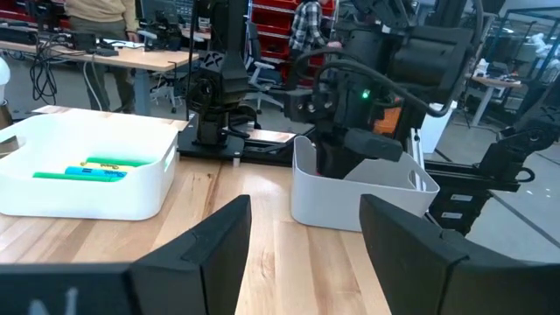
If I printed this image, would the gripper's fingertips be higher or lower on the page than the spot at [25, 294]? The gripper's fingertips are higher in the image.
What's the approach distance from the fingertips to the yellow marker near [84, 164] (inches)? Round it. Approximately 11 in.
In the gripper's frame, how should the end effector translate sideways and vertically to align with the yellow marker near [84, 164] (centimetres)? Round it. You'd move 30 cm left and 9 cm down.
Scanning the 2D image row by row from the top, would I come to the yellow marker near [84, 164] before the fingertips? Yes.
